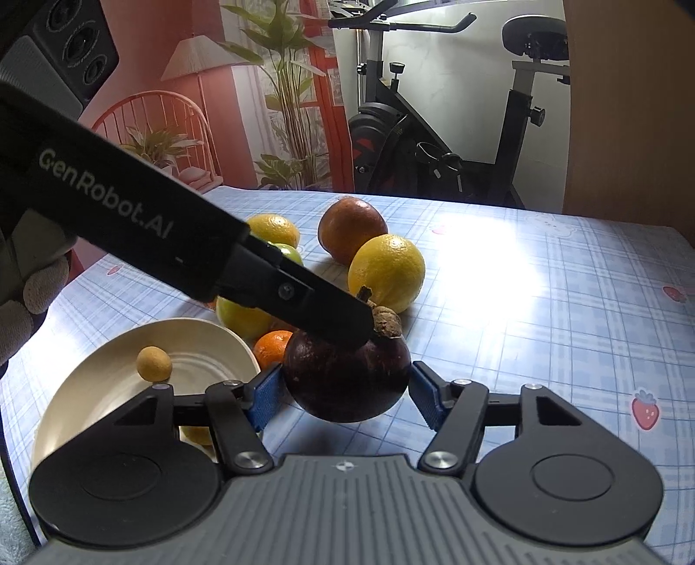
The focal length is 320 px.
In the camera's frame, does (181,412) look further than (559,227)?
No

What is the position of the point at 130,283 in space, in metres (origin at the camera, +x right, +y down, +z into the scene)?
(-0.304, -0.006, 0.391)

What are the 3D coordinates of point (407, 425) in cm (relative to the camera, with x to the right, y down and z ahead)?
(3.7, 8.0, 17.6)

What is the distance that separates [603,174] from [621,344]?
38.0 cm

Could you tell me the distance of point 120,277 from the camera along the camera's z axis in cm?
41.5

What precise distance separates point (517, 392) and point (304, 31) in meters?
1.227

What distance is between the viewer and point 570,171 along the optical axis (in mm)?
433

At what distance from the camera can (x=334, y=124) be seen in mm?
1134

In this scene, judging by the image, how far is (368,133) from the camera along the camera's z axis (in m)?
1.206

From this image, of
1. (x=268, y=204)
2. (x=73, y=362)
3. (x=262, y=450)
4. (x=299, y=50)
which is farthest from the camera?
(x=299, y=50)

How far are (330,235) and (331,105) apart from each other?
1.002 metres

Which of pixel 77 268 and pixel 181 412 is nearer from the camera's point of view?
pixel 181 412

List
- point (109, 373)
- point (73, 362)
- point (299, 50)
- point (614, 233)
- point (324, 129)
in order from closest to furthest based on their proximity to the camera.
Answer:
point (109, 373)
point (73, 362)
point (614, 233)
point (299, 50)
point (324, 129)

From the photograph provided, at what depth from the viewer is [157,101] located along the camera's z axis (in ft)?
2.419

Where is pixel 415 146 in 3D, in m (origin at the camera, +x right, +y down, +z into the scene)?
(0.260, -0.517, 1.095)

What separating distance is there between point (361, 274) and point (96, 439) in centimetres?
20.9

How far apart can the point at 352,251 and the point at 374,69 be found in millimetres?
1089

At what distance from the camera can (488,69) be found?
96.9 centimetres

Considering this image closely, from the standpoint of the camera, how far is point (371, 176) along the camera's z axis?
4.205ft

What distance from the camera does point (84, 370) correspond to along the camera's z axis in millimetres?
188

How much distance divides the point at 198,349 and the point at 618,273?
406 millimetres

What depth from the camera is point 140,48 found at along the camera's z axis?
0.615 m

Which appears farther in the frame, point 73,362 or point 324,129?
point 324,129
